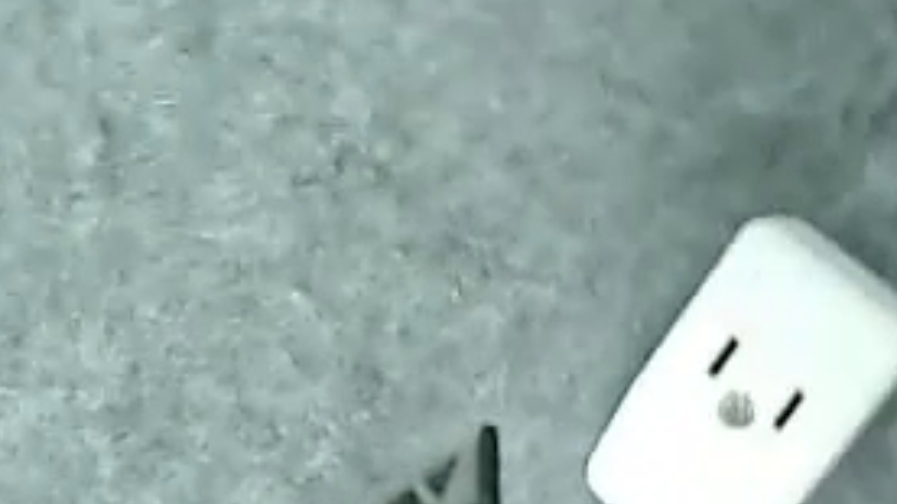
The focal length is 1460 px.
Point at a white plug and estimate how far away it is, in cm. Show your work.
Location: (791, 346)
Endpoints: (654, 355), (820, 480)
Apparent size = √((820 - 654)² + (480 - 355)²) = 208 px
Physical size ≈ 3.0 cm
Distance from the camera = focal length · physical size / apparent size = 1460 · 3.0 / 208 = 21.1 cm
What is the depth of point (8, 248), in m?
0.272
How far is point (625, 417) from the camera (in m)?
0.219
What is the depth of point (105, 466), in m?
0.261
